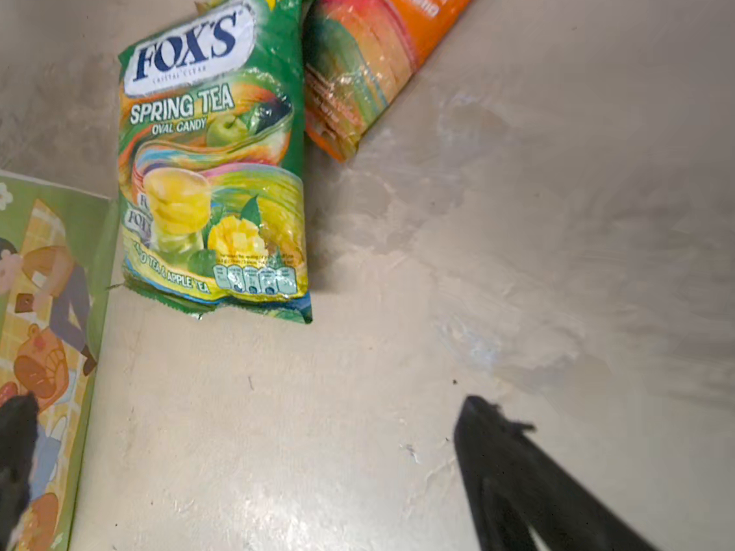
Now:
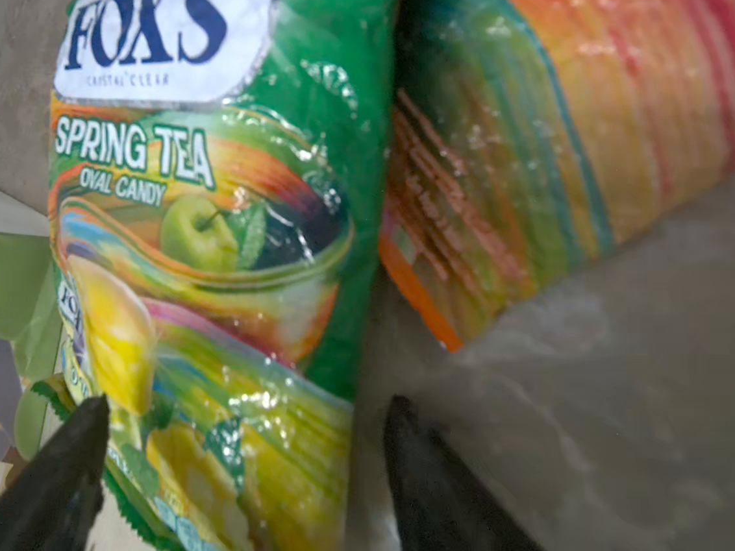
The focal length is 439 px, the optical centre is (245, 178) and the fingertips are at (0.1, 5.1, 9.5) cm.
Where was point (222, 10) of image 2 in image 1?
[232, 33]
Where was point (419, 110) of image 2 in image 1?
[315, 69]
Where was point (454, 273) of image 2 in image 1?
[337, 134]
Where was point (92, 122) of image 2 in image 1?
[156, 102]
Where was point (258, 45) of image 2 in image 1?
[250, 43]
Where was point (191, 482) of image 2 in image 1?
[234, 240]
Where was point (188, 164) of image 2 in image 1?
[219, 102]
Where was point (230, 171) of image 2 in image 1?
[241, 96]
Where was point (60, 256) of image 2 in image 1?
[133, 183]
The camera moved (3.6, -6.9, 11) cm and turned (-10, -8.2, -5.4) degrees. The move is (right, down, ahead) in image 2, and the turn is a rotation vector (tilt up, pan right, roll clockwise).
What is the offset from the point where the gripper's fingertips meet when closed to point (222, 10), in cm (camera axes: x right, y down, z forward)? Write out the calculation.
Same point in image 1: (232, 33)
Lens distortion: small
Corrected for the turn = (232, 33) rotated by (10, 8.2, 5.4) degrees = (315, -57)
Parallax in x = 315 − 222 = 93 px
Pixels from centre = 315 − 245 = 70 px
Depth = (focal length × move right − pixels from centre × move ahead) / parallax = (439 × 3.6 − 70 × 11) / 93 = (1580.4 − 770) / 93 = 810.4 / 93 = 8.7 cm
Right of the camera ≈ -0.5 cm
Down from the camera ≈ -3.1 cm
Offset = (right, down, depth) − fingertips = (-0.5, -3.1, 8.7) − (0.1, 5.1, 9.5) = (-0.6, -8.2, -0.8) cm
Is that point where the fingertips would close? no
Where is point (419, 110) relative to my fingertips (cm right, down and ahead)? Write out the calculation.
Same point in image 1: (315, 69)
Lens distortion: small, but non-square pixels can throw off triangulation
Depth ≈ 8.6 cm
Right of the camera = (x − centre x) × depth / focal length = (419 − 245) × 8.6 / 439 = 3.4 cm
Down from the camera = (y − centre y) × depth / focal length = (110 − 178) × 8.6 / 439 = -1.3 cm
Offset = (right, down, depth) − fingertips = (3.4, -1.3, 8.6) − (0.1, 5.1, 9.5) = (3.3, -6.4, -0.9) cm
Is that point where the fingertips would close? no
